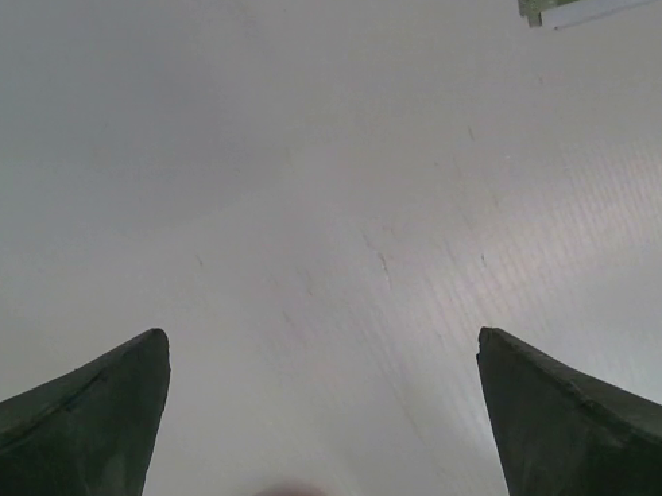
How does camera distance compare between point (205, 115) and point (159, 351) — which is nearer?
point (159, 351)

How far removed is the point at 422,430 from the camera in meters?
0.26

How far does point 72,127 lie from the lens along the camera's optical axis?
0.653 feet

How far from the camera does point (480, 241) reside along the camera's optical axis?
23.7 centimetres

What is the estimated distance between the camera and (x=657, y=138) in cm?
23.5

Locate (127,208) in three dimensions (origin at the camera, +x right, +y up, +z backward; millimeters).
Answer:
(-81, 16, -210)

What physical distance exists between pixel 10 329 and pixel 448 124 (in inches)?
7.95

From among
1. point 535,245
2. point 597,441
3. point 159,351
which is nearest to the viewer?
point 597,441

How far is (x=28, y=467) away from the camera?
0.256 feet

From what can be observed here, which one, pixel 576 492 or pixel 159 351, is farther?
pixel 159 351

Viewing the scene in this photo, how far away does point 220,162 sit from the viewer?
21.1 cm

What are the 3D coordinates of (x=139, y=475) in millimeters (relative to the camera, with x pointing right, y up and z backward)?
(-46, -54, -122)

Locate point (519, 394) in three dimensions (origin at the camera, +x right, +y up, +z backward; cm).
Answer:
(4.3, -3.3, -11.6)

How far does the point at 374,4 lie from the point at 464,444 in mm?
212

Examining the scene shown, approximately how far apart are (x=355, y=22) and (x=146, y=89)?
3.26 inches

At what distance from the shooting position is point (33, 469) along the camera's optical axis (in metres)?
0.08

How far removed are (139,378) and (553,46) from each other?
7.87 inches

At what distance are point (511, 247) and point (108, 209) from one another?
174 millimetres

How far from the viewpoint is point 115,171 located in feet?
0.68

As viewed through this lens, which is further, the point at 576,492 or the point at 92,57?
the point at 92,57

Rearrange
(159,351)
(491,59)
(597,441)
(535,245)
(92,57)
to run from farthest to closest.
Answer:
(535,245) → (491,59) → (92,57) → (159,351) → (597,441)

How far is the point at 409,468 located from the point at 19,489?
0.740 feet

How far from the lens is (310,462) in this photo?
10.14 inches
